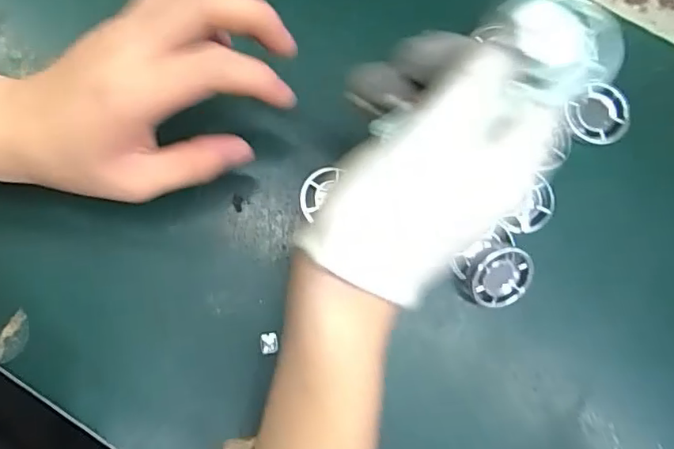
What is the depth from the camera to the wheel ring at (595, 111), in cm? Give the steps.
Opposite edges: (568, 115), (630, 115)
Actual size across the line of sight ≈ 3.8 cm
Size in the image = 630 - 568 = 62 px
Focal length ≈ 560 px
Depth = focal length × actual size / size in the image = 560 × 3.8 / 62 = 34.3 cm
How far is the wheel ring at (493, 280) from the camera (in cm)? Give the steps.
Opposite edges: (453, 272), (534, 272)
Actual size across the line of sight ≈ 4.7 cm
Size in the image = 534 - 453 = 81 px
Depth = focal length × actual size / size in the image = 560 × 4.7 / 81 = 32.5 cm
